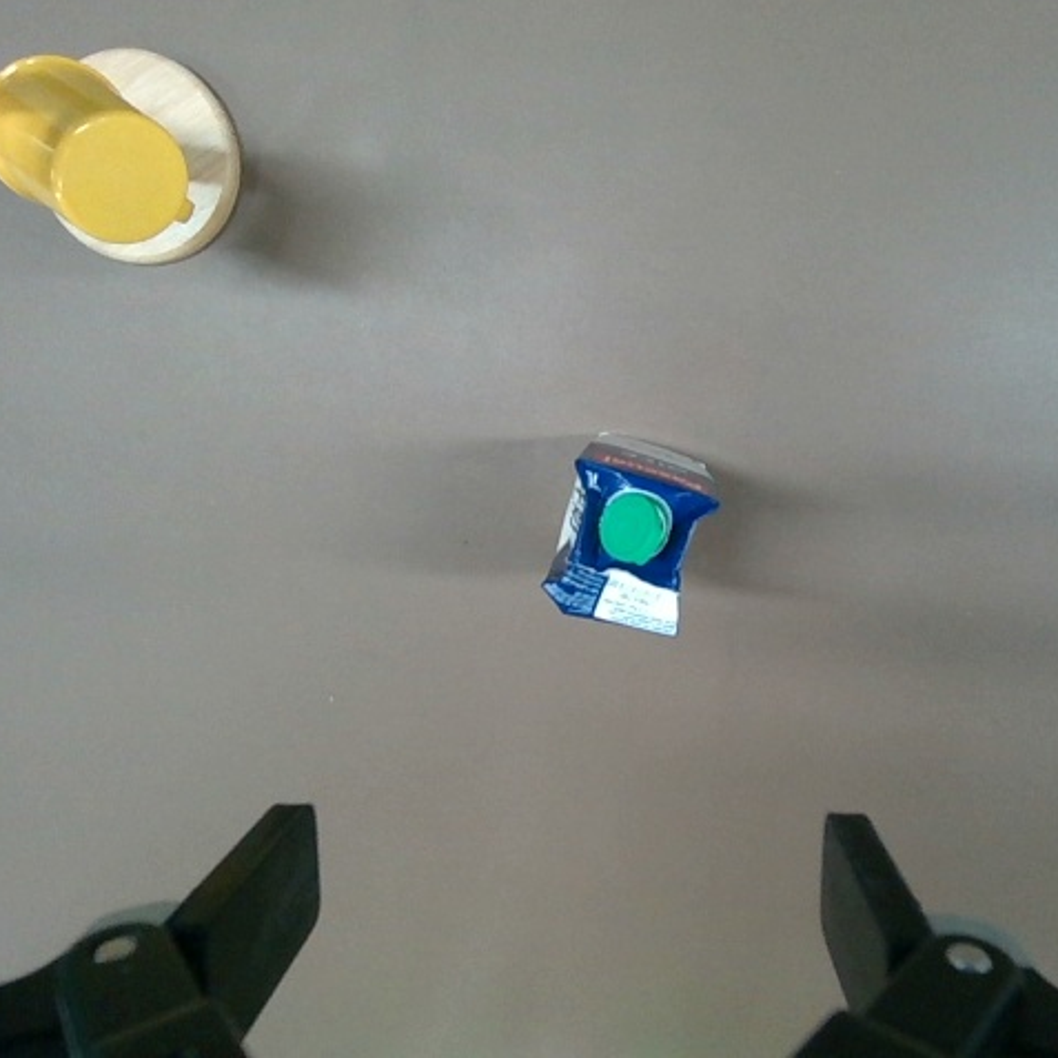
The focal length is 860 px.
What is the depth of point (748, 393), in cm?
57.8
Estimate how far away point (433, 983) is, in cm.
66.8
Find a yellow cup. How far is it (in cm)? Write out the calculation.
Position in the image: (69, 147)
Endpoints: (42, 203), (127, 104)
Span in pixels = sqrt((127 - 42)^2 + (203 - 104)^2) = 130 px
Physical span: about 6.6 cm
Distance = focal length * physical span / span in pixels = 860 * 6.6 / 130 = 43.7 cm
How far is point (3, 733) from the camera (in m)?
0.64
